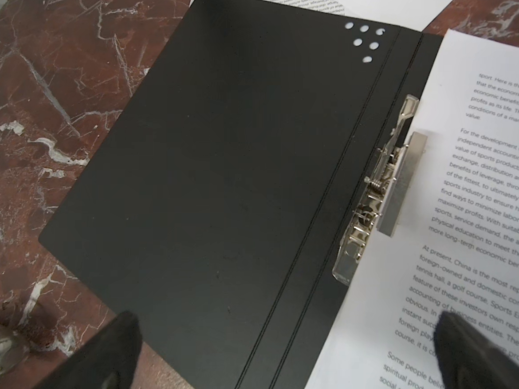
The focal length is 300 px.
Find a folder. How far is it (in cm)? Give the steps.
Position in the image: (252, 166)
Edge pixels: (153, 349), (335, 15)
Size in the image = √((335 - 153)² + (349 - 15)²) = 380 px
Real size ≈ 30.5 cm
Distance = focal length · real size / size in the image = 300 · 30.5 / 380 = 24.1 cm
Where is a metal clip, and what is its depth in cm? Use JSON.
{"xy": [399, 159], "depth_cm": 21.3}
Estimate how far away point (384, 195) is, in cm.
21.0
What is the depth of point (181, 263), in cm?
24.0
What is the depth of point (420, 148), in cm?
19.8
